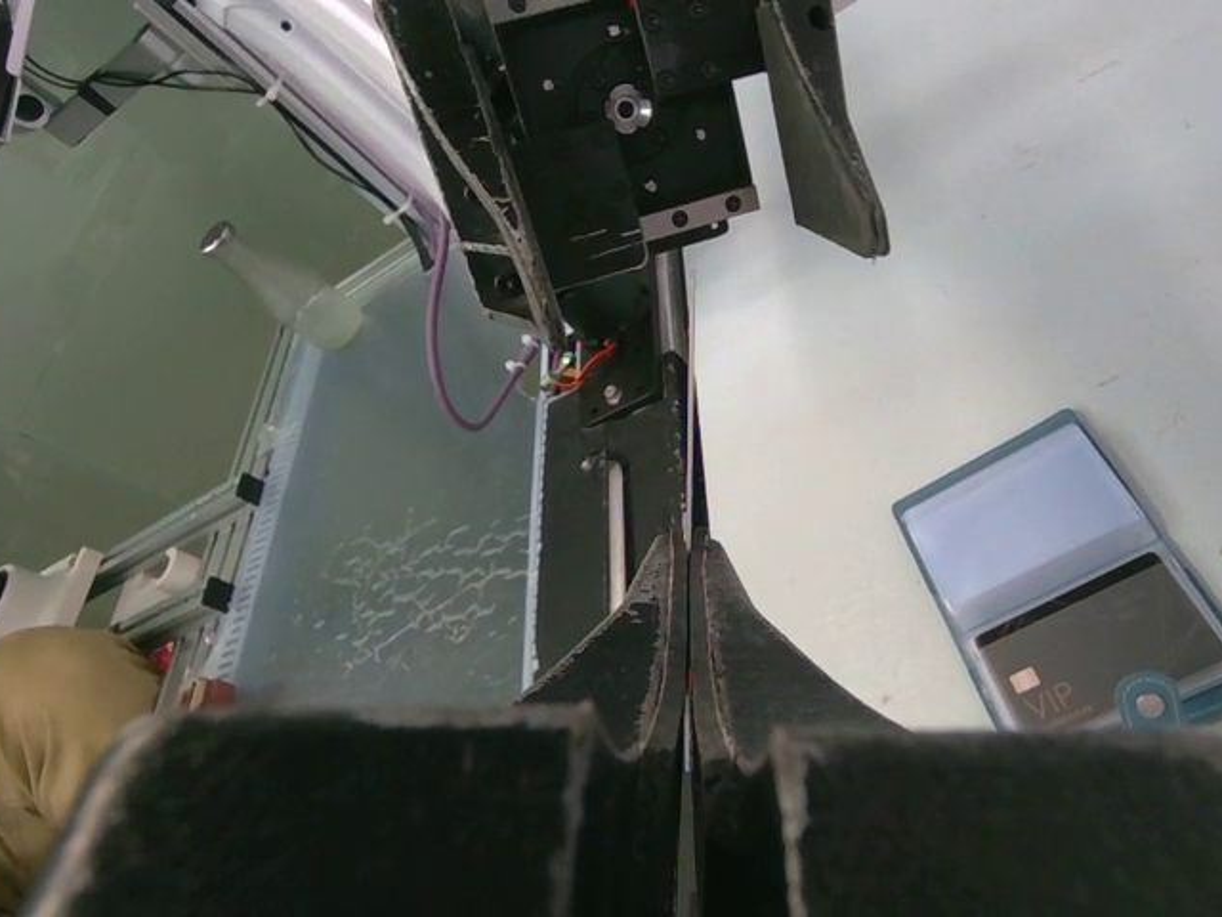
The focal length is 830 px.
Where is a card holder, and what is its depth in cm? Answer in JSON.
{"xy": [1087, 621], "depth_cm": 35.5}
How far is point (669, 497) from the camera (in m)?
0.538
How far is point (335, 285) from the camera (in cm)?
102.9
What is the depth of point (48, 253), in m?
1.285
